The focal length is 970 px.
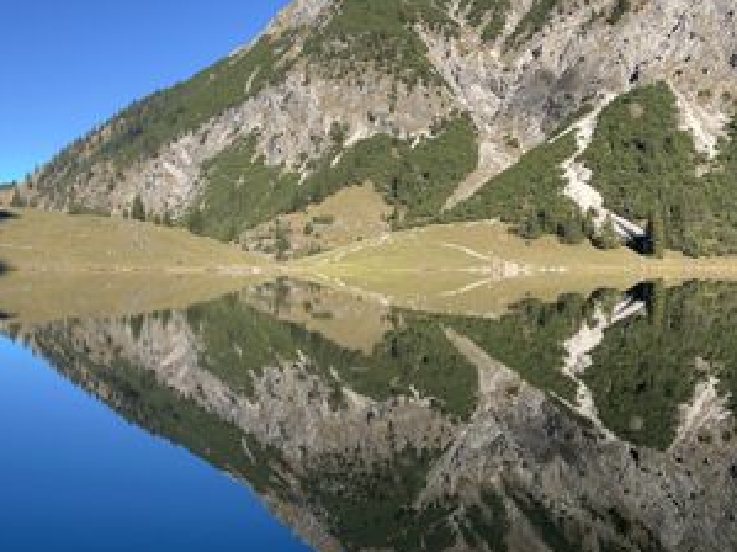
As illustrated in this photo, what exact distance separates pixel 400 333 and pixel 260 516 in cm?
5022

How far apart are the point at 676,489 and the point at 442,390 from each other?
18867mm

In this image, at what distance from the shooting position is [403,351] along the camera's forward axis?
6356 centimetres

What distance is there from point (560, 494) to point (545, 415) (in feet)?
38.1

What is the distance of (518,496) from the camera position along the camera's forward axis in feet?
90.9

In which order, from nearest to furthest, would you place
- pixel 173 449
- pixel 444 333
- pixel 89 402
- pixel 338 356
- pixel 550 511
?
pixel 550 511 → pixel 173 449 → pixel 89 402 → pixel 338 356 → pixel 444 333

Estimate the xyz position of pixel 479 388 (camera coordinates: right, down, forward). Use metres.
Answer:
(5.15, 5.34, 46.92)

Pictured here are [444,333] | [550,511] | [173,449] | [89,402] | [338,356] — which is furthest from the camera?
[444,333]

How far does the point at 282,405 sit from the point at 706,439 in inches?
709

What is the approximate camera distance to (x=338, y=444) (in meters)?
35.5

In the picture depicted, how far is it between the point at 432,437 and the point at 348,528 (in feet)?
38.2

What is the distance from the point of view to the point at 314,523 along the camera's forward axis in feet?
82.5

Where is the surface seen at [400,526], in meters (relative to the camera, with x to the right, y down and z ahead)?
(0.77, 6.45, 25.29)

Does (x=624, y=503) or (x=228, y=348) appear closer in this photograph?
(x=624, y=503)

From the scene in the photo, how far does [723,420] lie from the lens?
38029 millimetres

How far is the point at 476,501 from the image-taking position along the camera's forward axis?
89.6 feet

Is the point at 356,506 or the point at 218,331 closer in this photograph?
the point at 356,506

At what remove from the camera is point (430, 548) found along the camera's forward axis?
76.5ft

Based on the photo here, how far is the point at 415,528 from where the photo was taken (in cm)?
2503

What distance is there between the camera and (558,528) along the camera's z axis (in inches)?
976

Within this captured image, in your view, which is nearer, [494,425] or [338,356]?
[494,425]

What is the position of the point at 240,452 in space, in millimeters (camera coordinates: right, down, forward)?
(-4579, 6265, 34190)

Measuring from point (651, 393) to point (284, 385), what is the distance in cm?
1748
